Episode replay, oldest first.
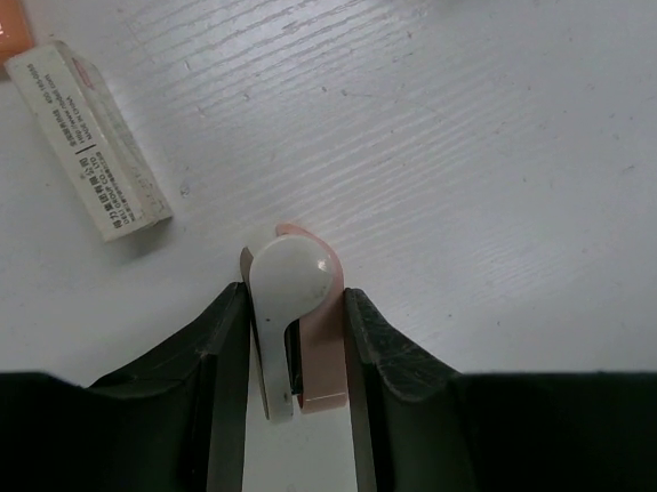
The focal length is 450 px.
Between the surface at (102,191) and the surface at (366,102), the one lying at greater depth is the surface at (366,102).
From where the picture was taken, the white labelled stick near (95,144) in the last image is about 12.1 cm away.
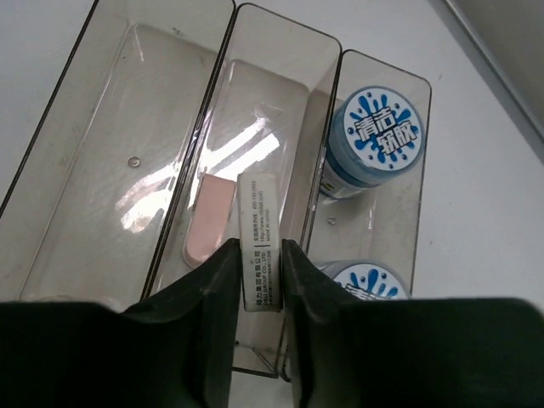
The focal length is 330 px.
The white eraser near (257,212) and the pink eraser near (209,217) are 8.0 cm apart.
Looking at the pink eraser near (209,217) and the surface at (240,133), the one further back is the surface at (240,133).
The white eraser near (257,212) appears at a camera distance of 13.8 cm.
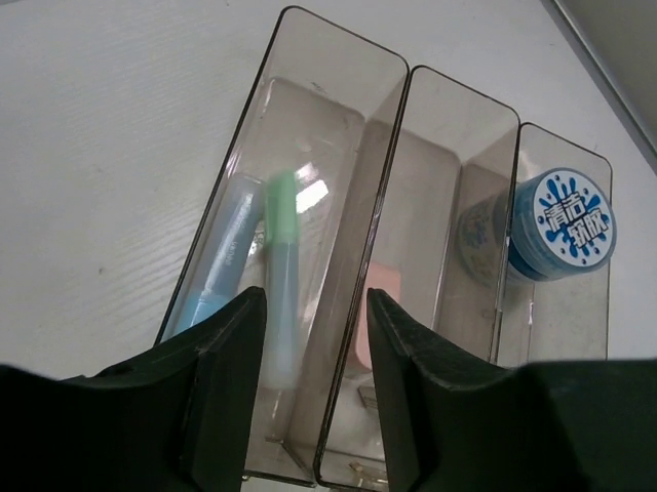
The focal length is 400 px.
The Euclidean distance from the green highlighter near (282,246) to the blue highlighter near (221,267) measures 3.6 cm.
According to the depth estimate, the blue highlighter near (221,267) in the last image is 22.1 cm from the camera.
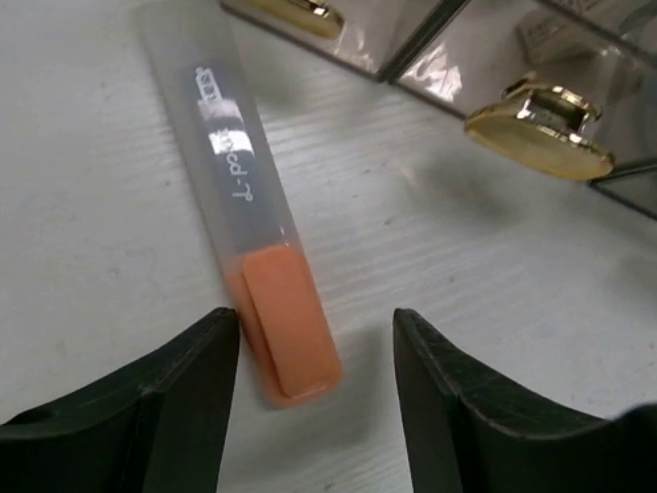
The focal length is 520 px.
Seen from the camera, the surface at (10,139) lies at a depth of 14.7 cm.
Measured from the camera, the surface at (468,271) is 17.1 cm away.
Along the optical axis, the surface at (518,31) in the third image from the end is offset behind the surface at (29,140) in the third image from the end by 14.8 cm.
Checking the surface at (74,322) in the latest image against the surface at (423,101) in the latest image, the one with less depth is the surface at (74,322) in the latest image.
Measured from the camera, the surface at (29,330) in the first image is 15.2 cm away.
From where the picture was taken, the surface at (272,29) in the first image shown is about 15.2 cm away.
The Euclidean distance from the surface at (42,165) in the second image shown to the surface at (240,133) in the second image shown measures 13.9 cm.
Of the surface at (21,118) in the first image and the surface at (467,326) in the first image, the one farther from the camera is the surface at (467,326) in the first image.
